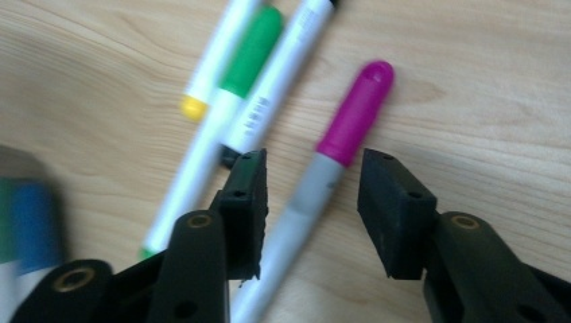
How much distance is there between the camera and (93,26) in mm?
186

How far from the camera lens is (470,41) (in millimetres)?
126

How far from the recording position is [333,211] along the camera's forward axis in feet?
0.424

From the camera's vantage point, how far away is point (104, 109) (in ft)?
0.564

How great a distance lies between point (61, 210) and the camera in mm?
168

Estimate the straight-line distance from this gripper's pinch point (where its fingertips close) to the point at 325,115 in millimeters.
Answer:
41

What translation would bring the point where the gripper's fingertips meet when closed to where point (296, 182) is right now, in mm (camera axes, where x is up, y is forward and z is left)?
(-1, 23, 3)

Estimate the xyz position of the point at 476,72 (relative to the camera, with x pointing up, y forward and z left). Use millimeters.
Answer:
(38, 124, -82)

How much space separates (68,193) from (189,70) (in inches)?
3.96

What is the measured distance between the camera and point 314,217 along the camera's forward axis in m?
0.123

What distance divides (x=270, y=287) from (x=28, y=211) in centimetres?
13.2

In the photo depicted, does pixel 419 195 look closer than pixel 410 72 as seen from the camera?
Yes

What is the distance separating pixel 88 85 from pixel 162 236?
114mm

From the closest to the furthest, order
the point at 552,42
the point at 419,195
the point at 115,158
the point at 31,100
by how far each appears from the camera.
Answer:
1. the point at 419,195
2. the point at 552,42
3. the point at 115,158
4. the point at 31,100

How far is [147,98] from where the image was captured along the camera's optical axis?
16.5 cm

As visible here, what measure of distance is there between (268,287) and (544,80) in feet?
0.463

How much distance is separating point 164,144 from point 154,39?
0.215 ft

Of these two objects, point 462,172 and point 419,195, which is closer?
point 419,195

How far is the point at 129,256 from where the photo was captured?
0.151 m

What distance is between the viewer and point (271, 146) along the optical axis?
0.142 meters

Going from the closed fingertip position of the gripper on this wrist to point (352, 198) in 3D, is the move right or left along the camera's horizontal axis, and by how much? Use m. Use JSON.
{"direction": "right", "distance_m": 0.021}

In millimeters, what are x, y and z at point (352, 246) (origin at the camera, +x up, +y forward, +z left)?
(-36, 125, -29)

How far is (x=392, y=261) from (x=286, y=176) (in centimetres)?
7.0

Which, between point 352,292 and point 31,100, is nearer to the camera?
point 352,292

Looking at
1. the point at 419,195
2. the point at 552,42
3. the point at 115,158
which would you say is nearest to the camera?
the point at 419,195

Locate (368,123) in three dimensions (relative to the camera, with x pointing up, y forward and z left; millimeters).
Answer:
(17, 123, -35)

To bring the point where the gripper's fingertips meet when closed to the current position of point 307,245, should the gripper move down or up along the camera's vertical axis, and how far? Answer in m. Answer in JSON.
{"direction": "down", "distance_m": 0.029}
